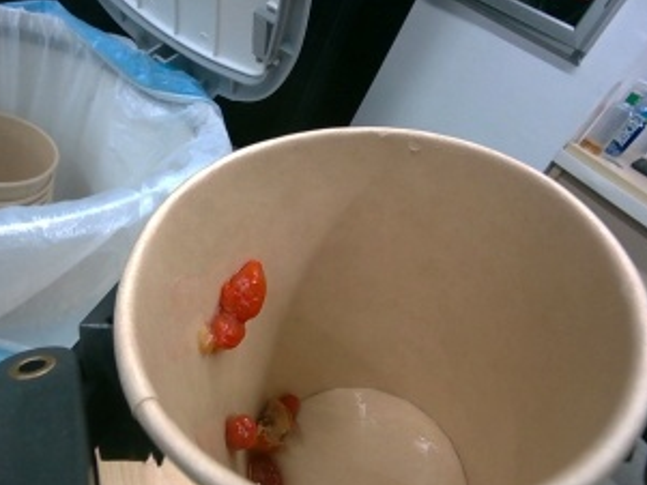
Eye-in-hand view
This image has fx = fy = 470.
Estimate depth: the point at (x=387, y=368).
(A) 0.09 m
(B) 0.16 m
(B) 0.16 m
If I'm looking through this camera, how far away is the cup near (x=456, y=271)?
(A) 0.12 m
(B) 0.18 m
(A) 0.12 m
From this vantage point, how far off is the point at (x=551, y=52)?
(A) 1.26 m
(B) 0.67 m
(A) 1.26 m
How much further from the camera does the point at (x=547, y=16) appear to be than the point at (x=446, y=159)?
(A) 2.45 m
(B) 0.53 m
(C) 1.14 m
(D) 5.25 m
(C) 1.14 m
depth from camera for the bin near (x=125, y=144)
(A) 0.49 m
(B) 0.79 m
(C) 0.30 m
(C) 0.30 m
depth from camera for the point at (x=190, y=168)
(A) 0.22 m
(B) 0.10 m
(A) 0.22 m
